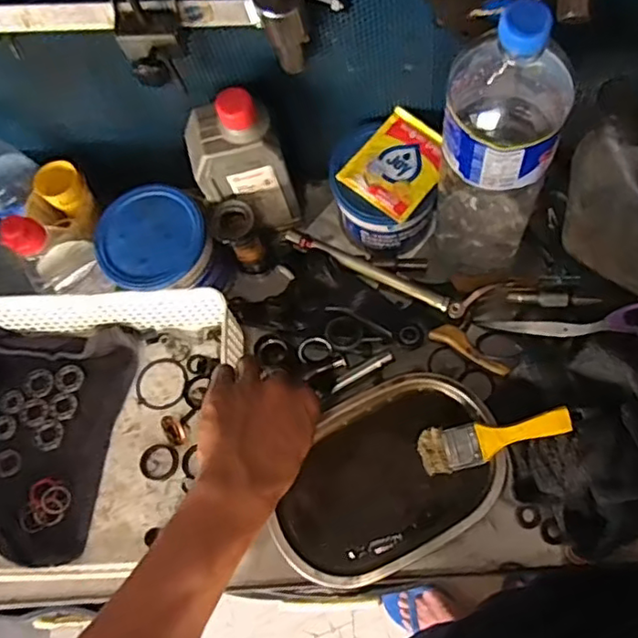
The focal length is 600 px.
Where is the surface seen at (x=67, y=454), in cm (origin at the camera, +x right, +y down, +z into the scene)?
(-24.0, 13.3, 61.8)

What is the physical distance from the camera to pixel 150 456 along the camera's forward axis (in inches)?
23.82

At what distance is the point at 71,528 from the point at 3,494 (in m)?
0.073

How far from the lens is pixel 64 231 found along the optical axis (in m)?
0.588

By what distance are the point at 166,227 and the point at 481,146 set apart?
0.993 ft

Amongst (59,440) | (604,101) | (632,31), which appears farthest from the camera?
(59,440)

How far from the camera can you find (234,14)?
454 mm

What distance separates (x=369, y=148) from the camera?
579 millimetres

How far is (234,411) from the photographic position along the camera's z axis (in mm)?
455

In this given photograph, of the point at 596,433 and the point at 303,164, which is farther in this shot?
the point at 303,164

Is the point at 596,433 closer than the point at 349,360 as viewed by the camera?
Yes

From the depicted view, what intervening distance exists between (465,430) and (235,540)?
237mm

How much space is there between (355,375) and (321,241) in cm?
14.9

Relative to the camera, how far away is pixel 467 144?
0.425m

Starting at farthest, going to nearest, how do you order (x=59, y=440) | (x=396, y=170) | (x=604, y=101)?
(x=59, y=440) > (x=396, y=170) > (x=604, y=101)

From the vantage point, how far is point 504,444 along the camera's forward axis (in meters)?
0.529

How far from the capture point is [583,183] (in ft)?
1.472

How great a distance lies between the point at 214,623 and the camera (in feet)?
4.426

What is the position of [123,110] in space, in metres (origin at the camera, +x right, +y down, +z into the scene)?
(-0.178, -0.193, 0.599)

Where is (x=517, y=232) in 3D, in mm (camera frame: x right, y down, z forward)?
(209, -91, 613)

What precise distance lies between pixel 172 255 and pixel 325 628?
1039 millimetres

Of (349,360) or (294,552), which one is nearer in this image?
(294,552)

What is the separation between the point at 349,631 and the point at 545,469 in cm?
95.0
